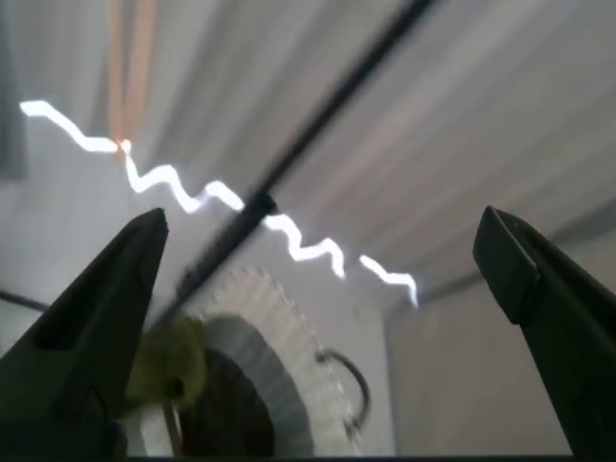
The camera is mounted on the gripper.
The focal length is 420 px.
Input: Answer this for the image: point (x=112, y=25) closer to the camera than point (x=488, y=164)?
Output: yes
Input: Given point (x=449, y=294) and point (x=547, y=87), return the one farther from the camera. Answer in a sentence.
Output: The farther one is point (x=449, y=294).
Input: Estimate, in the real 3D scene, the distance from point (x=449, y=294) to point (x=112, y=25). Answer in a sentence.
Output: It's about 130.8 centimeters.
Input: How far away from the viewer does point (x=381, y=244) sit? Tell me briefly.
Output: Looks like 151.0 centimeters.
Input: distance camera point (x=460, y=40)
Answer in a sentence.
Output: Its depth is about 94.4 centimeters.
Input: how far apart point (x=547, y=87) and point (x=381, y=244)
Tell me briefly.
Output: About 70.8 centimeters.
